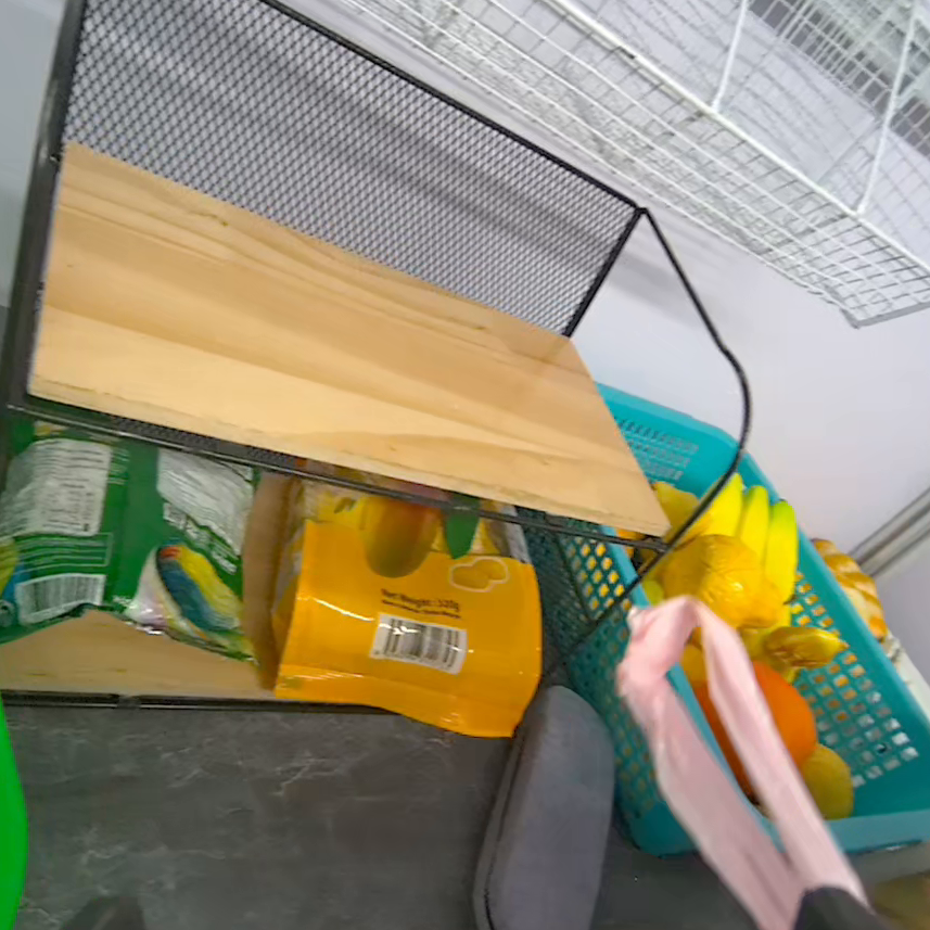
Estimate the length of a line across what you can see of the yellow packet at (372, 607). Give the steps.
Actual size ≈ 13.4 cm
Edges: (280, 591), (539, 638)
Size in pixels = √((539 − 280)² + (638 − 591)²) = 263 px
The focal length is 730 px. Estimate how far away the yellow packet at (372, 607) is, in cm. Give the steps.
Depth = focal length × actual size ÷ size in pixels = 730 × 13.4 ÷ 263 = 37.2 cm
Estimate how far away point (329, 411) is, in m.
0.285
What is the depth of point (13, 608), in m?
0.304
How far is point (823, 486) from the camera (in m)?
0.810
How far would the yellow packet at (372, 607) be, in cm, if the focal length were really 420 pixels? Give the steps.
Depth = focal length × actual size ÷ size in pixels = 420 × 13.4 ÷ 263 = 21.4 cm
